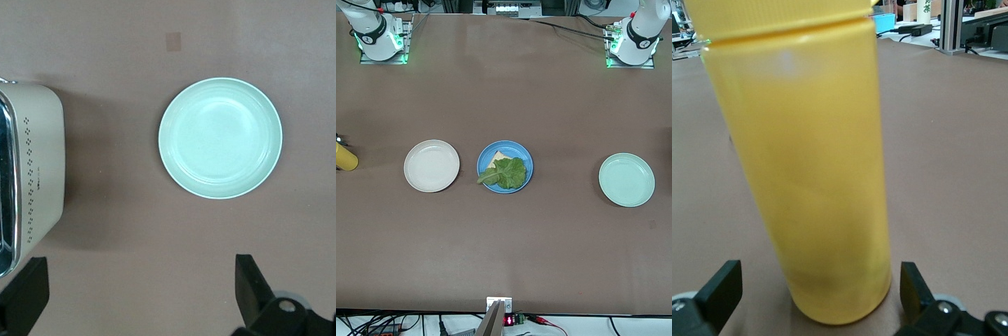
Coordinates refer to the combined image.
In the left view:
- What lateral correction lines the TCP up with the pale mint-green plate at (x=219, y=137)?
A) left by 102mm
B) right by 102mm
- B)
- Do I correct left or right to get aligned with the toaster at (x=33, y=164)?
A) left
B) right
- A)
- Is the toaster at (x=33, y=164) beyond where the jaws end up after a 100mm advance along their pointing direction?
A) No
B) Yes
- B)
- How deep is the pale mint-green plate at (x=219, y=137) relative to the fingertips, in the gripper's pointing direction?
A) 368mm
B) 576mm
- A)
